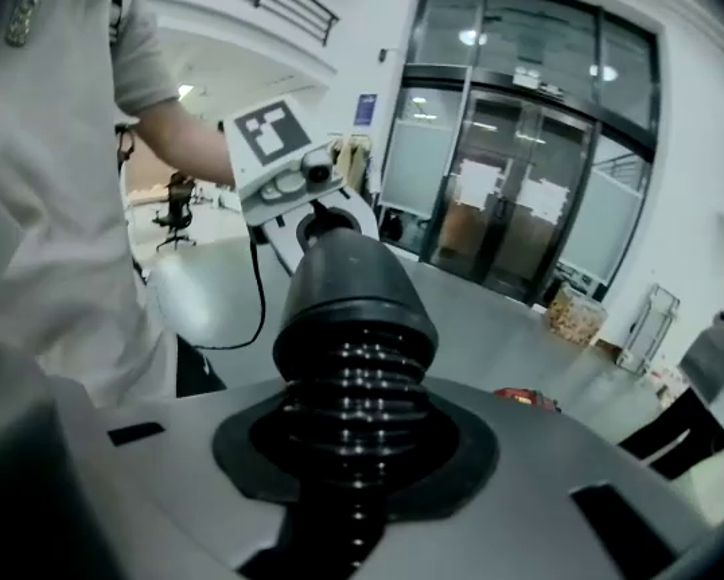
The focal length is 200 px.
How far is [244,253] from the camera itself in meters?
2.212

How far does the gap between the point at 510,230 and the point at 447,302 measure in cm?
131.4

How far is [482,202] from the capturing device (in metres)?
2.270

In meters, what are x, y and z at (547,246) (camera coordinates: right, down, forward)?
(2.360, -0.497, 2.033)

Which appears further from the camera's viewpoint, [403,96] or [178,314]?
[403,96]

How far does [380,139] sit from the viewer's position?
235.2 cm

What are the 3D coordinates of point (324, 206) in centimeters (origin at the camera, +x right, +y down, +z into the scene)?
(-3.5, -7.8, 17.8)

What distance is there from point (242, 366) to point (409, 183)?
2900 millimetres

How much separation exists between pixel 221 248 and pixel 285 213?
2667 mm

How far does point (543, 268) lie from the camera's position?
2146 mm

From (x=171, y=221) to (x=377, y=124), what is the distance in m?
3.246

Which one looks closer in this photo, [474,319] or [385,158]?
[474,319]

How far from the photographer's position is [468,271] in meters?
2.715

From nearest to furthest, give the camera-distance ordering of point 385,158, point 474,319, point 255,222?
point 255,222
point 474,319
point 385,158

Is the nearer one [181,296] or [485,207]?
[181,296]

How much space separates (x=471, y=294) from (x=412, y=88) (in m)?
2.991

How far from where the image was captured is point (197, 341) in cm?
110.3

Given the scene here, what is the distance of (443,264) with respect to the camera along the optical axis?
2.885 meters

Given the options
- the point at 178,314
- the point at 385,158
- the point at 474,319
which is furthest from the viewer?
the point at 385,158

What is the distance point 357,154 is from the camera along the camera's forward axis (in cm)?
220.0

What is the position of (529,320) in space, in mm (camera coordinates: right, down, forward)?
(2032, 414, 2080)

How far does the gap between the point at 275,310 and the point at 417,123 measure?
2957 mm

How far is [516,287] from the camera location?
2.426 meters
